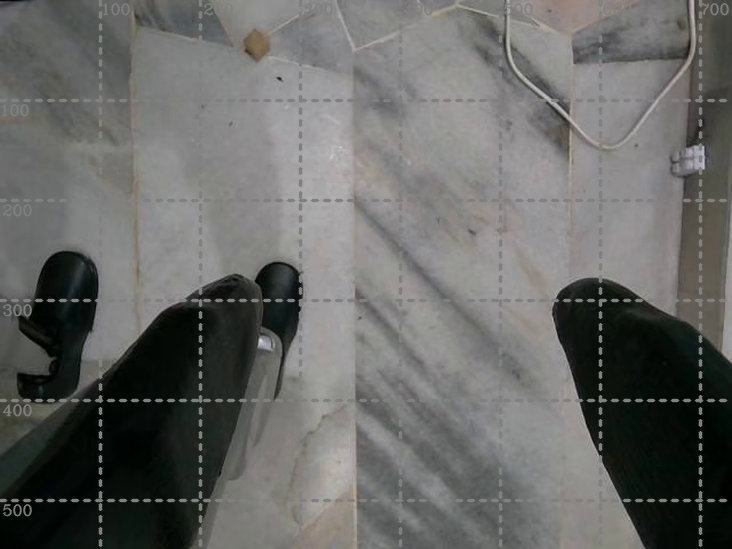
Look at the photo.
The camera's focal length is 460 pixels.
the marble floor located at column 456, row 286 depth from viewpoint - 668 mm
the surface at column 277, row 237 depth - 635 mm
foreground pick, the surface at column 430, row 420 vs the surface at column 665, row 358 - the surface at column 665, row 358
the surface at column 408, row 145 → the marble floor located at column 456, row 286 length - 211 mm
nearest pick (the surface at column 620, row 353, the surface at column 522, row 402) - the surface at column 620, row 353
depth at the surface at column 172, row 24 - 604 mm
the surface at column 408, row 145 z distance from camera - 650 mm
